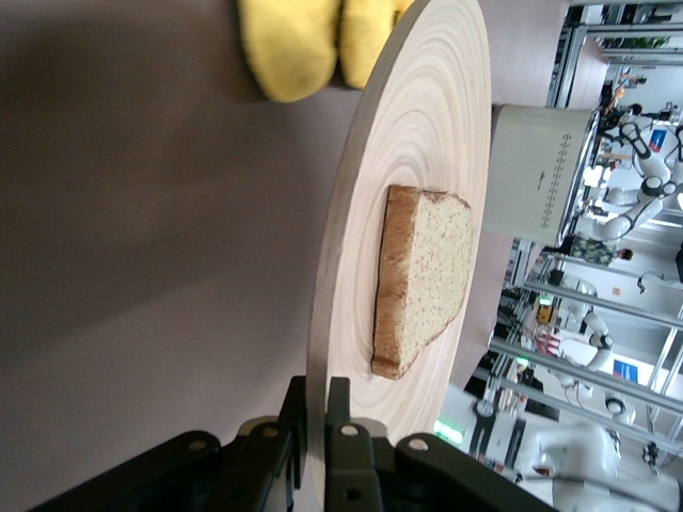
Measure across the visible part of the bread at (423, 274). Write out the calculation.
True size ≈ 10.5 cm
Opposite edges: (414, 362), (433, 191)
Size in the image = √((433 − 414)² + (362 − 191)²) = 172 px
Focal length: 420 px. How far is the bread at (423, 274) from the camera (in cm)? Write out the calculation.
Distance from the camera = focal length × true size / size in the image = 420 × 10.5 / 172 = 25.6 cm
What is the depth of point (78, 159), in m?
0.193
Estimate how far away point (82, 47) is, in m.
0.183
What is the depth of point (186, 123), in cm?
23.7
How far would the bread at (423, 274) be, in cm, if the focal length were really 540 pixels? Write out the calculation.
Distance from the camera = focal length × true size / size in the image = 540 × 10.5 / 172 = 33.0 cm
